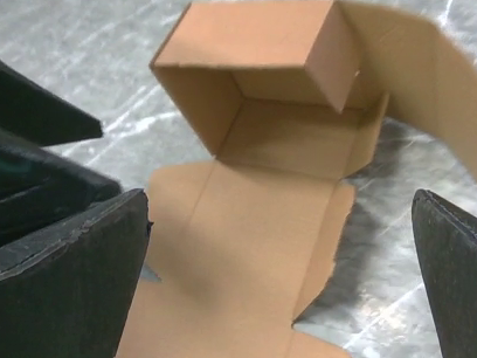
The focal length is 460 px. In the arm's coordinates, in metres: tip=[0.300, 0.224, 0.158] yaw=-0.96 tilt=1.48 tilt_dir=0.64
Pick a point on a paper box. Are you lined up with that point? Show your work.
Paper box: at (284, 87)
Going straight down, the gripper lands at: (367, 316)
Offset right in the image: about -0.046 m
Offset up in the image: about 0.169 m
Image right, in the arm's axes = (cos(yaw), sin(yaw)) = (cos(-0.96), sin(-0.96)) = (0.574, -0.819)
Image up, in the arm's axes = (-sin(yaw), cos(yaw)) = (0.819, 0.574)
Move = offset right * image right + offset up * image up = -0.046 * (0.574, -0.819) + 0.169 * (0.819, 0.574) = (0.112, 0.135) m
Target = tip + move = (0.300, 0.224) + (0.112, 0.135) = (0.412, 0.359) m
Distance to move = sqrt(0.112^2 + 0.135^2) = 0.175 m
Lined up (within 0.02 m)? 0.175 >= 0.02, so no
